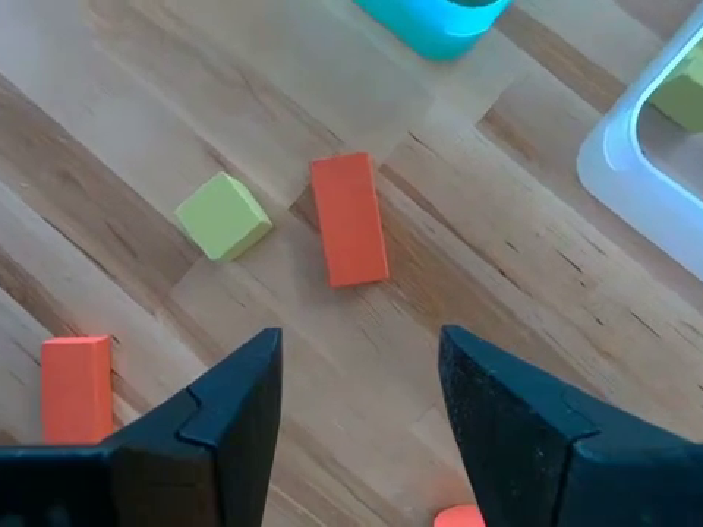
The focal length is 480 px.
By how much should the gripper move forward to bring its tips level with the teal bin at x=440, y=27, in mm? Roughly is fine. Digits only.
110
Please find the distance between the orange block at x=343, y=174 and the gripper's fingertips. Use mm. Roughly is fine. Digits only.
131
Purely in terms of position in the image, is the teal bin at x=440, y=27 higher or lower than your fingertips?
higher
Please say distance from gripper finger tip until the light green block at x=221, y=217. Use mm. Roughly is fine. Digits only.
126
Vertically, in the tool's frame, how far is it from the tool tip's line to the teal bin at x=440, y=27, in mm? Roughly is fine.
up 78
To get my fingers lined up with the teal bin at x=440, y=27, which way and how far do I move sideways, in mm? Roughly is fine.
right 35
